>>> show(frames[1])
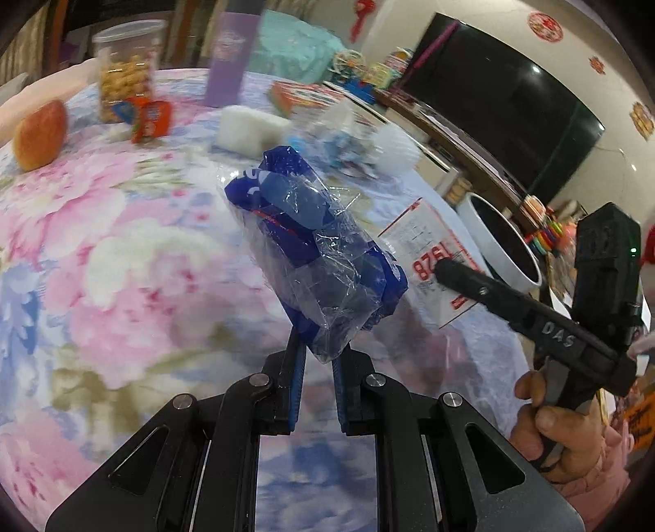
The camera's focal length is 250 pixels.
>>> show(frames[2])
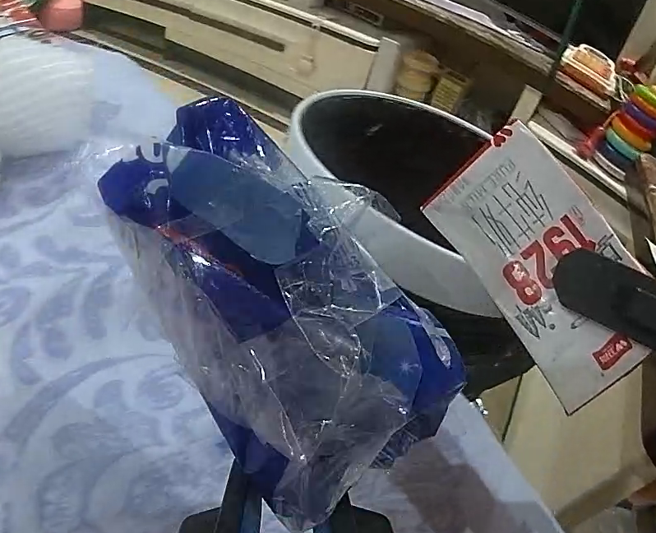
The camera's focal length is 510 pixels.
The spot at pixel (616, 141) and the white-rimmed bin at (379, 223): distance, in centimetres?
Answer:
103.7 centimeters
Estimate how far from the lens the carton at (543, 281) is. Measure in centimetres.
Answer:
14.7 centimeters
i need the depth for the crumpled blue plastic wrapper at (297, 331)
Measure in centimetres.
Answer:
9.5 centimeters
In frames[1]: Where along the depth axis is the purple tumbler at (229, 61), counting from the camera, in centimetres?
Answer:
25.6 centimeters
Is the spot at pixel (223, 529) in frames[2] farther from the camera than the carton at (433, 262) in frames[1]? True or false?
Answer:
False
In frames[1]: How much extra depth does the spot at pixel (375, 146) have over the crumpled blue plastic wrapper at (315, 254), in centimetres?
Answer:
15.9 centimeters
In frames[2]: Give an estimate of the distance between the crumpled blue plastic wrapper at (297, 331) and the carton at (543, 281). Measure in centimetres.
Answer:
9.0 centimeters
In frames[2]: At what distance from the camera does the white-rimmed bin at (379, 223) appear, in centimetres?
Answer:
23.8 centimeters
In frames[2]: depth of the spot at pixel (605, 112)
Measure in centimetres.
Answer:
101.3 centimeters
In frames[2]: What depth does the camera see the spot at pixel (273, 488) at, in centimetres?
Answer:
9.4 centimeters
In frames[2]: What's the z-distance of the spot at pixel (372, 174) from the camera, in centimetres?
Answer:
39.1 centimeters
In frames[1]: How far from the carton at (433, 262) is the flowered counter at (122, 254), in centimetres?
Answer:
21.2 centimeters
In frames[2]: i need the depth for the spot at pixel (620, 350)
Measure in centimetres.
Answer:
13.2 centimeters
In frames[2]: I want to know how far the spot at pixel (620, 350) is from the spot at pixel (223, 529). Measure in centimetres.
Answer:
12.1 centimeters
